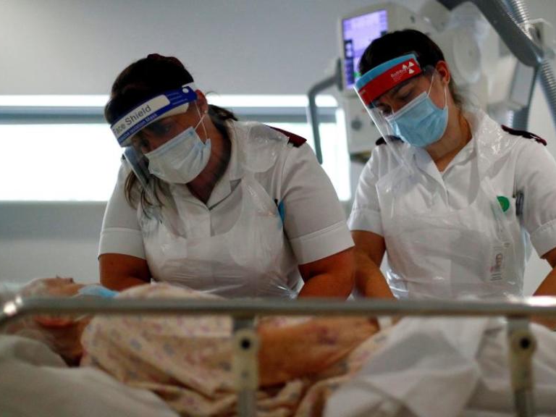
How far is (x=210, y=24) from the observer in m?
3.68

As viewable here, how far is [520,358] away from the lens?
100 centimetres

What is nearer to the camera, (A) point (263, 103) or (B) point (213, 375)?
(B) point (213, 375)

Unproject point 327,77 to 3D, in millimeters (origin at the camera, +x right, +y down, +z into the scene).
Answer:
(210, -556, 3008)

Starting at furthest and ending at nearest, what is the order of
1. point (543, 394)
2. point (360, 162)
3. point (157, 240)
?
point (360, 162) → point (157, 240) → point (543, 394)

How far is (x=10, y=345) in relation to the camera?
117cm

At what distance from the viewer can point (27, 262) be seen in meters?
3.69

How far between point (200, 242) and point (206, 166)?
0.19m

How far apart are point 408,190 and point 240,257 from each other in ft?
1.76

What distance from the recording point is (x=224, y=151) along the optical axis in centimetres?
175

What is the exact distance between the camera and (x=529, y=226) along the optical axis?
1.81m

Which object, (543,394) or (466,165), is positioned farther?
(466,165)

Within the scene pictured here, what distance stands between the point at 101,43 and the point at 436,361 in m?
2.98

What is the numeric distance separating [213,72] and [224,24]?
0.85 ft

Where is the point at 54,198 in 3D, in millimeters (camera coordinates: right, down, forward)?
(-1168, -55, 3776)

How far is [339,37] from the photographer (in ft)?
9.01

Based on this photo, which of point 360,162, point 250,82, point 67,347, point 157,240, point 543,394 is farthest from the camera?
point 250,82

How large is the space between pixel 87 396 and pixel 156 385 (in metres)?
0.11

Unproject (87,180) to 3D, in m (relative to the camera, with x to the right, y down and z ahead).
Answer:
(-1.01, -0.15, 3.83)

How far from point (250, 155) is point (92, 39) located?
2.16m

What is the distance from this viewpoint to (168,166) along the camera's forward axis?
166 cm

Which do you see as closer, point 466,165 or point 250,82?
point 466,165

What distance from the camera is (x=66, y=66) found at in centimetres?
358
